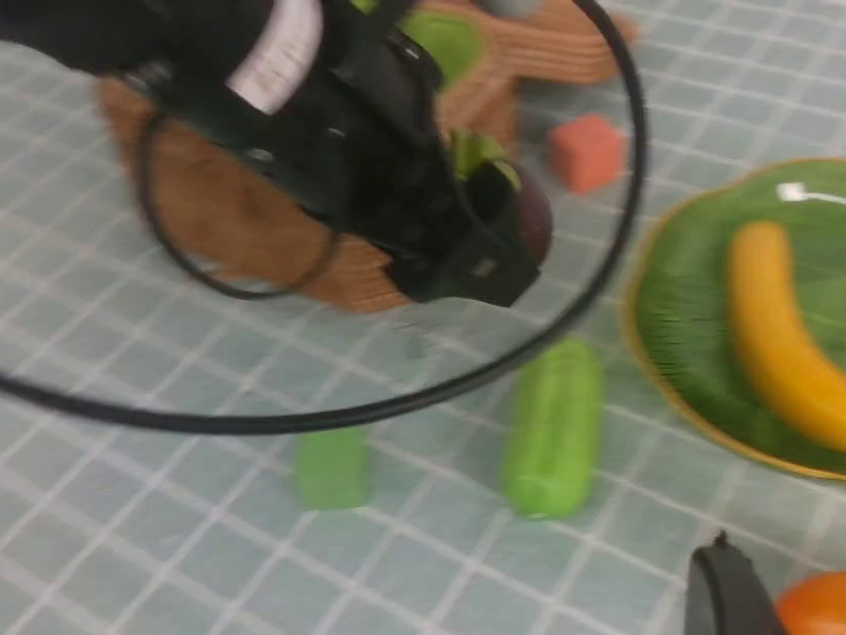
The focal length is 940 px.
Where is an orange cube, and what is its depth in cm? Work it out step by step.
Pixel: (588, 149)
Endpoints: (574, 118), (604, 185)
Size in the image = sqrt((604 - 574)^2 + (185 - 118)^2) = 73 px
Actual size ≈ 5.2 cm
Depth = focal length * actual size / size in the image = 940 * 5.2 / 73 = 67.0 cm
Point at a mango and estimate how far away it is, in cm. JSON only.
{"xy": [831, 630], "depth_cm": 38.9}
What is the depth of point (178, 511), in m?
0.532
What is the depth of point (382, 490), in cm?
52.6
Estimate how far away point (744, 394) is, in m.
0.534
